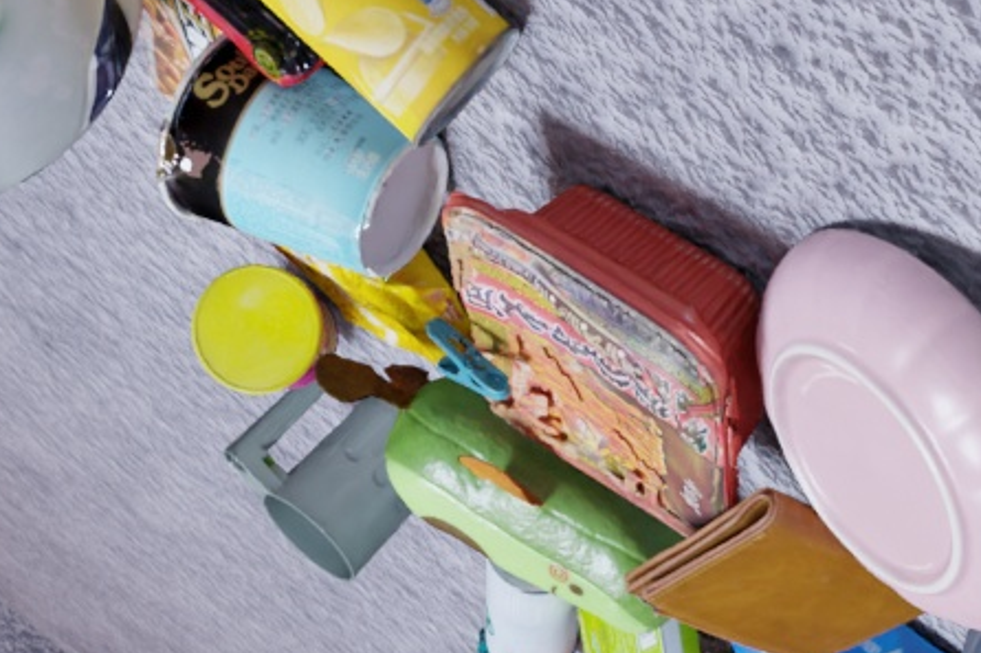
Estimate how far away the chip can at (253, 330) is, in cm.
120.6
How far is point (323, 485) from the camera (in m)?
1.331
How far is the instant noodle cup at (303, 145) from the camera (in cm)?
103.7
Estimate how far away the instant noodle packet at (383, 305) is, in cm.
113.4
